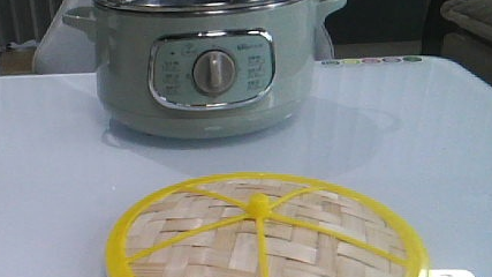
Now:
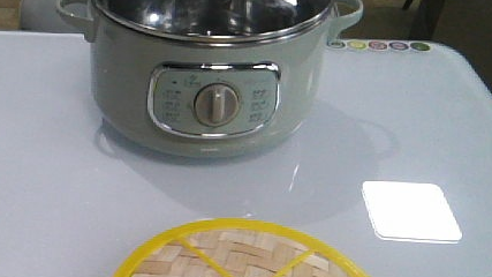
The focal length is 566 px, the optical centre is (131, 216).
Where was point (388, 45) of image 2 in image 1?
[382, 60]
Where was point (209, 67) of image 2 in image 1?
[204, 34]
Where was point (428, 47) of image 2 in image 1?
[420, 59]
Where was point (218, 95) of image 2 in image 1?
[214, 61]
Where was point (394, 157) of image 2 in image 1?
[398, 131]
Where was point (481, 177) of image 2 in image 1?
[488, 138]
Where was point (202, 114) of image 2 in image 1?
[200, 82]
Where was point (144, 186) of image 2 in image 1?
[151, 165]
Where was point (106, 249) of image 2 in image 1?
[114, 210]
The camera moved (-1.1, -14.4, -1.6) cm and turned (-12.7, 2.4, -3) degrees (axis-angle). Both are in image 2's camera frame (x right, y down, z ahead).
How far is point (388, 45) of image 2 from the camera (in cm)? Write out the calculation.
Match in image 1: (382, 60)
Lens distortion: small
Without the rotation = (382, 60) rotated by (12.7, -2.4, 3) degrees = (387, -67)
Shift in y = -67 − 45 = -112 px
Pixels from centre = -67 − 216 = -283 px
Depth = (focal length × move down − pixels from centre × move ahead) / shift = (566 × (-14.4) − (-283) × (-1.6)) / (-112) = (-8150.4 − 452.8) / (-112) = -8603.2 / (-112) = 76.8 cm
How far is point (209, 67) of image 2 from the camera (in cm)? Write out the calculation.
Match in image 1: (204, 34)
Lens distortion: small
Without the rotation = (204, 34) rotated by (12.7, -2.4, 3) degrees = (200, -112)
Shift in y = -112 − 67 = -179 px
Pixels from centre = -112 − 216 = -328 px
Depth = (focal length × move down − pixels from centre × move ahead) / shift = (566 × (-14.4) − (-328) × (-1.6)) / (-179) = (-8150.4 − 524.8) / (-179) = -8675.2 / (-179) = 48.5 cm
